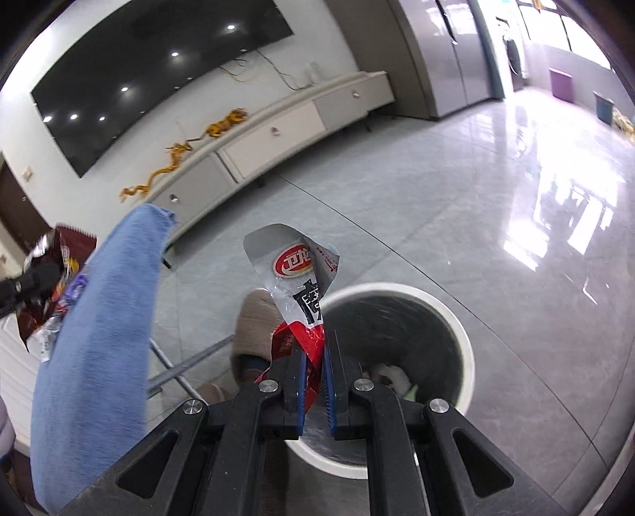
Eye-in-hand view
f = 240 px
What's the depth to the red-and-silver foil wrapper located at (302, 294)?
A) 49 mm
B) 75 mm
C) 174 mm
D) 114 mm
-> D
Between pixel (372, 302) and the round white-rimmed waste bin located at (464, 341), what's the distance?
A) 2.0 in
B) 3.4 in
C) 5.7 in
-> C
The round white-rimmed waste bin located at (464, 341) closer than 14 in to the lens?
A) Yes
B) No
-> A
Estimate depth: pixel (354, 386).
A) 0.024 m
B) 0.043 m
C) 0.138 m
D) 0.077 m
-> D
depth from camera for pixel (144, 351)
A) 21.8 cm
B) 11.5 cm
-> A
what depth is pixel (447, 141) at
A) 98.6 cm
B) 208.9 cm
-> A
